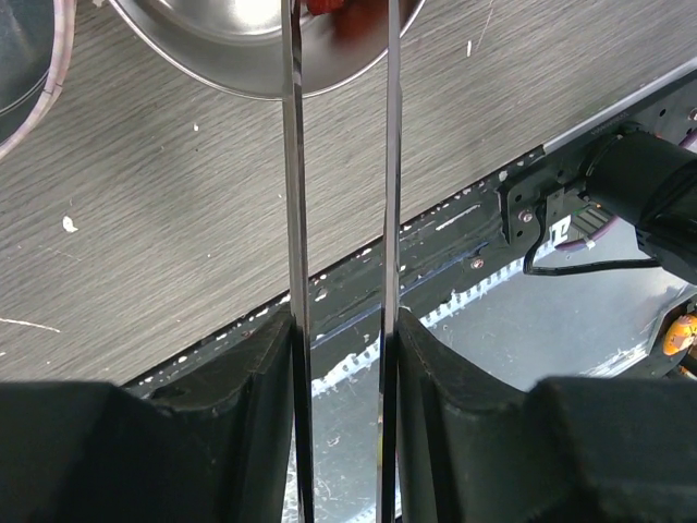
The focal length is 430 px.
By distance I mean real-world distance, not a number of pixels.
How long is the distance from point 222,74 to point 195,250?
0.128 m

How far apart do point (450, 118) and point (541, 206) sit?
126mm

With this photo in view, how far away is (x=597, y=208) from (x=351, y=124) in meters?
0.283

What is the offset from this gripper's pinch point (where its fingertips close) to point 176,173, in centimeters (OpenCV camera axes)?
(-8.6, -6.3, 6.8)

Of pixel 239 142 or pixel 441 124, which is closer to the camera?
pixel 239 142

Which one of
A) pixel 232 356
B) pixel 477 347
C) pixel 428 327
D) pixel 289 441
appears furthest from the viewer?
pixel 477 347

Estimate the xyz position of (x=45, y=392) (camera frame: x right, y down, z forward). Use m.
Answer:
(-0.025, 0.011, 0.034)

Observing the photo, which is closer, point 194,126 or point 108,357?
point 194,126

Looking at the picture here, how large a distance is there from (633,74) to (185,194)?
327mm

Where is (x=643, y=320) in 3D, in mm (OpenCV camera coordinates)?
(442, 86, 636)

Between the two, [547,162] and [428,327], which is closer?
[547,162]

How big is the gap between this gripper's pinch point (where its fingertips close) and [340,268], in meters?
0.159

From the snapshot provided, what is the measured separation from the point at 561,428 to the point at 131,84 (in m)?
0.209

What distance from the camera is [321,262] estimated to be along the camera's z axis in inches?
11.67

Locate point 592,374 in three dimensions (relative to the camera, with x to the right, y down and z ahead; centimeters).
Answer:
(39.6, 18.0, 68.9)

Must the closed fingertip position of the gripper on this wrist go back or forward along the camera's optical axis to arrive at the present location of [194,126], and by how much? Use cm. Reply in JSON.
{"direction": "forward", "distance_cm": 5.8}

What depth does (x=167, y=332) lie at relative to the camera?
0.910 ft

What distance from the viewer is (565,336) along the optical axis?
546 mm

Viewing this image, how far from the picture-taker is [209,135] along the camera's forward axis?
213 millimetres

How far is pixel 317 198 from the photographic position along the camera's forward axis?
263 millimetres

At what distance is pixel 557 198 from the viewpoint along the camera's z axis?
34.2 centimetres

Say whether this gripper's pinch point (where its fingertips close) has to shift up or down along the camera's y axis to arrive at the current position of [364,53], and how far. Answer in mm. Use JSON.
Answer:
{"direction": "up", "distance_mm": 96}

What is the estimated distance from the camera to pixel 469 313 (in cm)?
41.3

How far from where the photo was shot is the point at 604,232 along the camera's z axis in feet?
1.383

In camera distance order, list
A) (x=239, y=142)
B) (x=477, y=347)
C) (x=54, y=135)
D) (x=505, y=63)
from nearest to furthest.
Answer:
(x=54, y=135) → (x=239, y=142) → (x=505, y=63) → (x=477, y=347)

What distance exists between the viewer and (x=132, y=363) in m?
0.280

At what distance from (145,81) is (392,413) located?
173 millimetres
